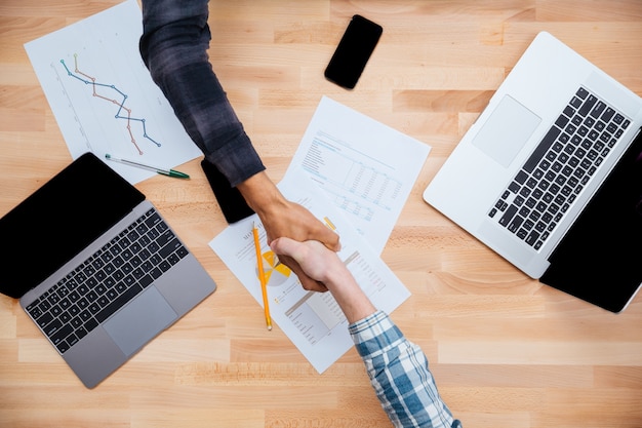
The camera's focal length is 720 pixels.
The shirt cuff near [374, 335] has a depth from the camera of 116.4 cm.
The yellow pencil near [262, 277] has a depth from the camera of 125.7 cm.
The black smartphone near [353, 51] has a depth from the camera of 125.4 cm.
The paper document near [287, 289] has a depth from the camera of 126.7 cm.
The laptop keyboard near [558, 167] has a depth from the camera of 122.2 cm.
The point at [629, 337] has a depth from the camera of 124.6 cm.
